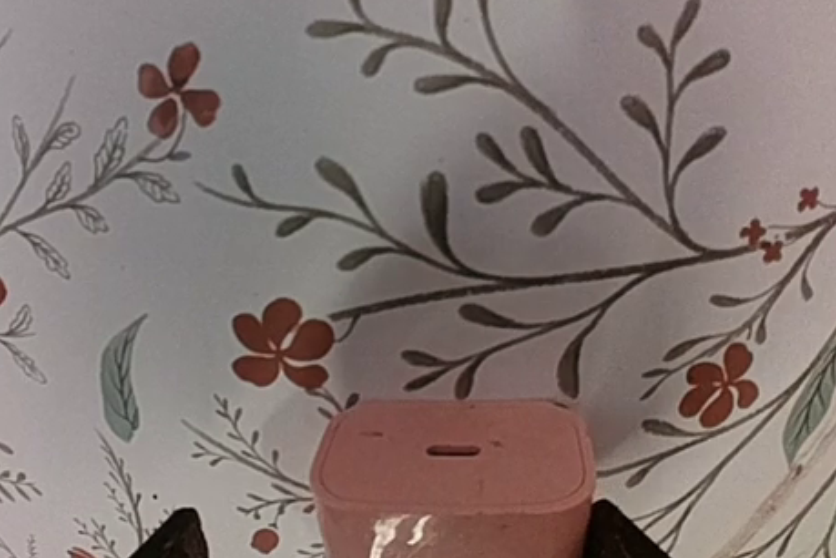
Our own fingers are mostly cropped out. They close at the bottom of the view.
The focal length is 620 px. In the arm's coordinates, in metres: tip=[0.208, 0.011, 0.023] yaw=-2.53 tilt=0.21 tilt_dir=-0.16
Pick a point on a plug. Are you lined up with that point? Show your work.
Plug: pixel (452, 524)
Where the gripper would land: (392, 539)
Error right in the picture: about 0.010 m
Error up in the picture: about 0.014 m
Picture right, in the arm's axes = (cos(yaw), sin(yaw)) = (cos(-2.53), sin(-2.53)) = (-0.819, -0.574)
Picture up, in the arm's axes = (-sin(yaw), cos(yaw)) = (0.574, -0.819)
Move = error right * picture right + error up * picture up = 0.010 * (-0.819, -0.574) + 0.014 * (0.574, -0.819) = (0.000, -0.017) m
New position = tip + move = (0.208, 0.011) + (0.000, -0.017) = (0.208, -0.006) m
Distance to move = sqrt(0.000^2 + (-0.017)^2) = 0.017 m
Lined up (within 0.02 m)? 0.017 < 0.02, so yes
